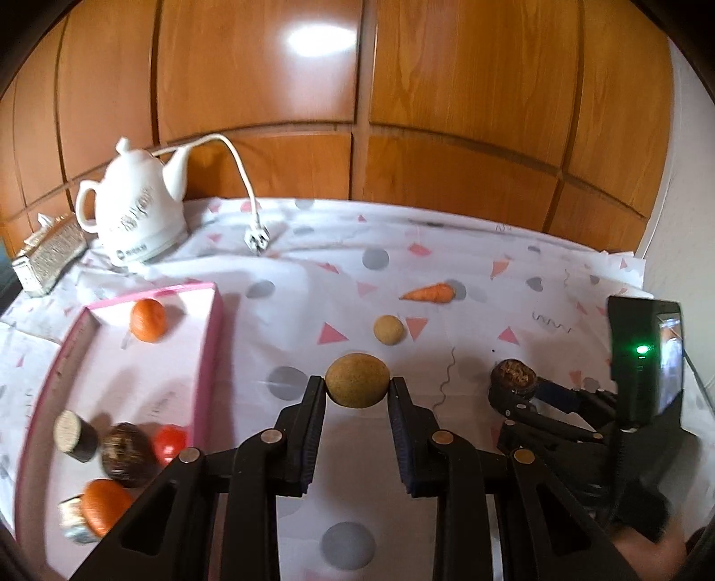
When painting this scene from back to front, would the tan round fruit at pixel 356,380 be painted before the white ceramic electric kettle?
no
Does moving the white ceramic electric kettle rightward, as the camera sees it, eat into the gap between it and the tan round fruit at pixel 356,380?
yes
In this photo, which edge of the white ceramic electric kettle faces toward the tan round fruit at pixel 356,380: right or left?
right
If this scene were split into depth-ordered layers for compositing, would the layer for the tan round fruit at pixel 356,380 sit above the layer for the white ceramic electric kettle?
yes
